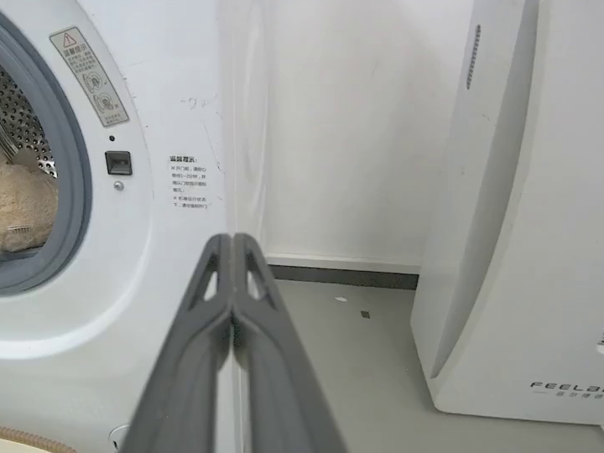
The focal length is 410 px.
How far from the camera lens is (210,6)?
0.27 metres

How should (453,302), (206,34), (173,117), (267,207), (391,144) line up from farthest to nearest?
1. (267,207)
2. (391,144)
3. (453,302)
4. (173,117)
5. (206,34)

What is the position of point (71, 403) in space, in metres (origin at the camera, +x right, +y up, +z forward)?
(-0.287, -0.225, 0.475)

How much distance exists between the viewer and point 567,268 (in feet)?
1.79

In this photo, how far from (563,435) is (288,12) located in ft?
2.71

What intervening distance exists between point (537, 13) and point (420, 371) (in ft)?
1.95

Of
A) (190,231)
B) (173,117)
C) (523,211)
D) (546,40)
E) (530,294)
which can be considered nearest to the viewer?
(173,117)

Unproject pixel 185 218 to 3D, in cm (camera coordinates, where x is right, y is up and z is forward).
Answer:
(-10.1, 0.7, 34.7)

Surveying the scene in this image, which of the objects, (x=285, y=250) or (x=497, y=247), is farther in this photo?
(x=285, y=250)

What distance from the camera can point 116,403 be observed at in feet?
1.54

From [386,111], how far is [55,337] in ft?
2.24

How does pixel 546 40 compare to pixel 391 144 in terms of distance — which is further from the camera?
pixel 391 144

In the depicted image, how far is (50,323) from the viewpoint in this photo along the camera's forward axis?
17.19 inches

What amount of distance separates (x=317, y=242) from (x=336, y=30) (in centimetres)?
44.8

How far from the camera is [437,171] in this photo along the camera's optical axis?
87.5cm

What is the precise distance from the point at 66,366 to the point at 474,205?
21.19 inches

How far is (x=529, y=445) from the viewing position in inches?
26.90

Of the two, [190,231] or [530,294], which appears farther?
[530,294]

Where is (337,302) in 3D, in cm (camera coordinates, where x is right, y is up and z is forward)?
(7.7, -17.4, 97.8)

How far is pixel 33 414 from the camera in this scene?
19.39 inches

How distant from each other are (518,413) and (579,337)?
0.577 feet

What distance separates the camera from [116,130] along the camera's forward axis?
13.00 inches

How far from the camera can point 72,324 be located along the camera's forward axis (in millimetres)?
435
